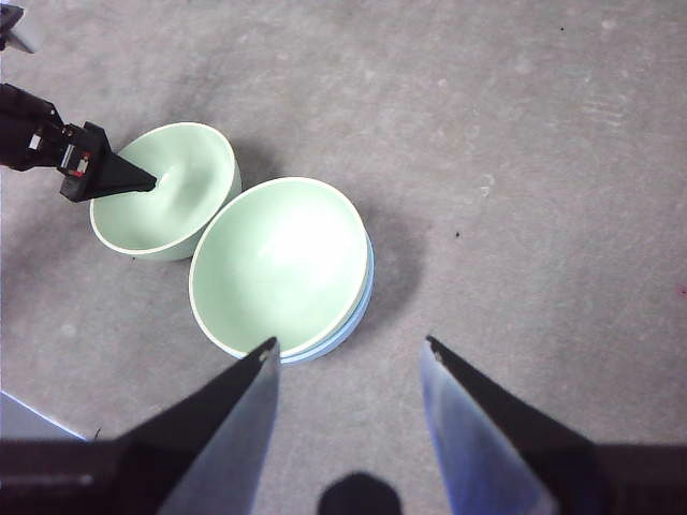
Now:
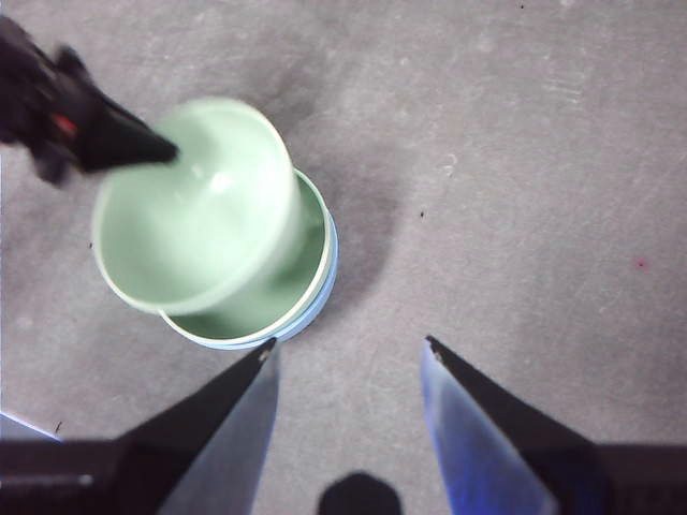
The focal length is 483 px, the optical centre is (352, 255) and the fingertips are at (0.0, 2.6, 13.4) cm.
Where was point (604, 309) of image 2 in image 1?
[645, 337]
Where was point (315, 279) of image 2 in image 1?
[351, 297]
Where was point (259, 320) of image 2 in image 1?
[297, 336]
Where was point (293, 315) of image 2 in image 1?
[329, 333]
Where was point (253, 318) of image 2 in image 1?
[293, 334]
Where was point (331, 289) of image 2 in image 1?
[365, 308]
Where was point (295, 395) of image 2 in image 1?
[328, 412]
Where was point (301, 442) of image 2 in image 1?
[332, 460]
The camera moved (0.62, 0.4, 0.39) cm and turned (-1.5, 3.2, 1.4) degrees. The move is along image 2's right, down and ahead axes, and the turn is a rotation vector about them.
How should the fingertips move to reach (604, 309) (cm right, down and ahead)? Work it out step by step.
In image 1: (645, 337)
Lens distortion: small
Corrected for the turn = (645, 337) rotated by (1.5, -3.2, -1.4) degrees = (610, 315)
Shift in x = 610 - 604 = 6 px, too small to triangulate
Depth by eye ≈ 33.3 cm
Right of the camera = (x - centre x) * depth / focal length = (604 - 352) * 33.3 / 483 = 17.4 cm
Down from the camera = (y - centre y) * depth / focal length = (309 - 255) * 33.3 / 483 = 3.7 cm
Offset = (right, down, depth) - fingertips = (17.4, 3.7, 33.3) - (0.0, 2.6, 13.4) = (17.4, 1.1, 19.9) cm
Would the fingertips close on that exact spot? no
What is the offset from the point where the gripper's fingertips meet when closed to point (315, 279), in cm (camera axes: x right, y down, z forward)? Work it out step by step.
In image 1: (351, 297)
Lens distortion: small
Corrected for the turn = (351, 297) rotated by (1.5, -3.2, -1.4) degrees = (325, 285)
Shift in x = 325 - 315 = 10 px
Pixels from centre = 325 - 352 = -27 px
Depth = (focal length * move right - pixels from centre * move ahead) / shift = (483 * 0.62 - (-27) * 0.39) / 10 = (299.46 - (-10.53)) / 10 = 309.99 / 10 = 31.0 cm
Right of the camera = (x - centre x) * depth / focal length = (315 - 352) * 31.0 / 483 = -2.4 cm
Down from the camera = (y - centre y) * depth / focal length = (279 - 255) * 31.0 / 483 = 1.5 cm
Offset = (right, down, depth) - fingertips = (-2.4, 1.5, 31.0) - (0.0, 2.6, 13.4) = (-2.4, -1.1, 17.6) cm
Would the fingertips close on that exact spot? no
